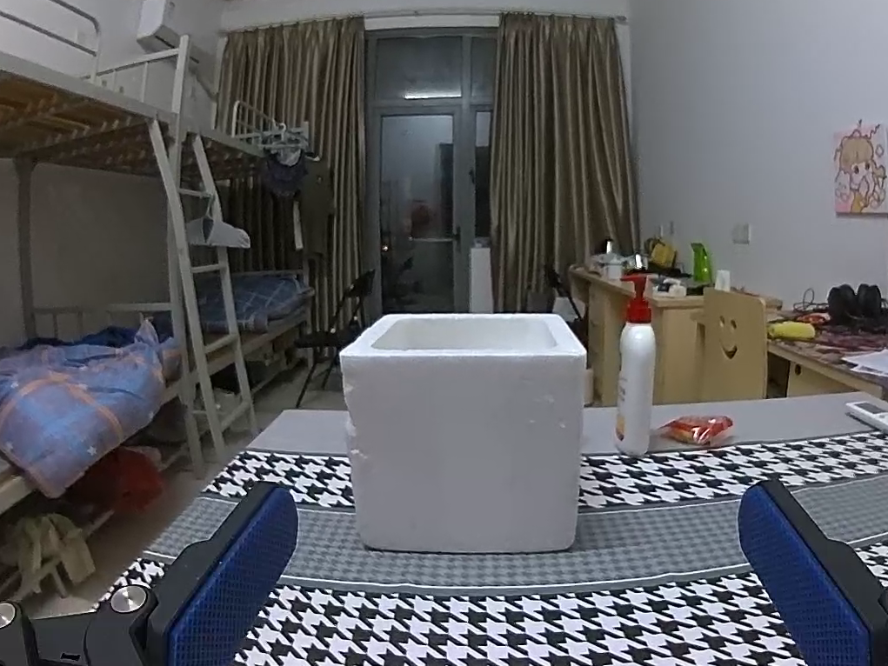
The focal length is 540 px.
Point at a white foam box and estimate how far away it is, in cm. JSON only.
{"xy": [465, 432], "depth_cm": 36.9}
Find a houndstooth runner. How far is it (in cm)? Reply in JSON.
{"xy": [513, 645], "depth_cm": 28.7}
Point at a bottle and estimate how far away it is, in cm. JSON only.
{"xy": [637, 380], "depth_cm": 56.2}
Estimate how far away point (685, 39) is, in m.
2.831
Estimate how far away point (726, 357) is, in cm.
142.7
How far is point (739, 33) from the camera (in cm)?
220.6
